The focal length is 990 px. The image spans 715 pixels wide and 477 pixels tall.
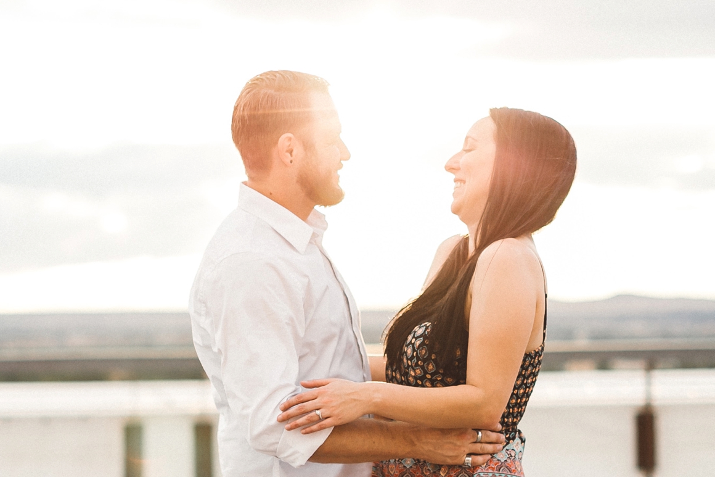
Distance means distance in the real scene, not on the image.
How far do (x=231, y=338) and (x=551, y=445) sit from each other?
18.7 ft

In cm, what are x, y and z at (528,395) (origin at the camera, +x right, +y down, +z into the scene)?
(36, 33, 210)

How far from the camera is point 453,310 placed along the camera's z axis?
1985 millimetres

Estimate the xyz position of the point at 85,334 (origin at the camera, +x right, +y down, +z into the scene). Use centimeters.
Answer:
(-1974, 694, 7148)

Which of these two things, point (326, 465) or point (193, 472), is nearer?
point (326, 465)

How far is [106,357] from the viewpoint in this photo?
6504 millimetres

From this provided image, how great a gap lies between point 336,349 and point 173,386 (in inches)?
206

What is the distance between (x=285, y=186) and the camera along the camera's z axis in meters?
1.96

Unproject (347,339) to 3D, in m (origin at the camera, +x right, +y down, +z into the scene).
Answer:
(-0.02, 0.20, 1.96)

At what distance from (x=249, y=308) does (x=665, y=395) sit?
645 centimetres

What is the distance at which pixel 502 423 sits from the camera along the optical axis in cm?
204

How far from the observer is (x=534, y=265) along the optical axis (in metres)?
1.99

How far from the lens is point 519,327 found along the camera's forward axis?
1.90 meters

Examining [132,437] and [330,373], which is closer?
[330,373]

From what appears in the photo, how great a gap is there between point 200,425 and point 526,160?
508cm

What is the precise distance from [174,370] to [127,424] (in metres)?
0.50

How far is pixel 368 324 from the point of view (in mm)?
55591

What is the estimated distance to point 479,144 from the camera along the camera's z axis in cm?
212

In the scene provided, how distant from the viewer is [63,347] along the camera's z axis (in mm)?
50028

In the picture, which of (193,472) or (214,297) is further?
(193,472)

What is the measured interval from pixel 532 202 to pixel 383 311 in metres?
76.9
